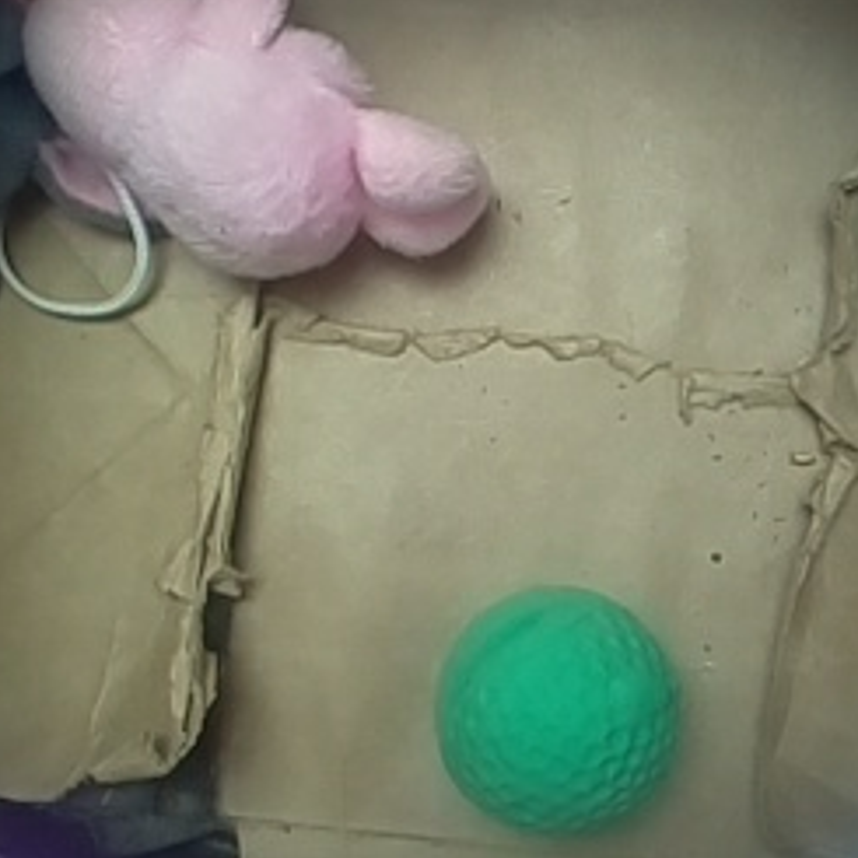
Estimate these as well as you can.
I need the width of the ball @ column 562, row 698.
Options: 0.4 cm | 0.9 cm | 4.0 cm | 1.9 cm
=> 4.0 cm
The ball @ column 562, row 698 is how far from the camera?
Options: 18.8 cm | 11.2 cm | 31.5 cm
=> 18.8 cm
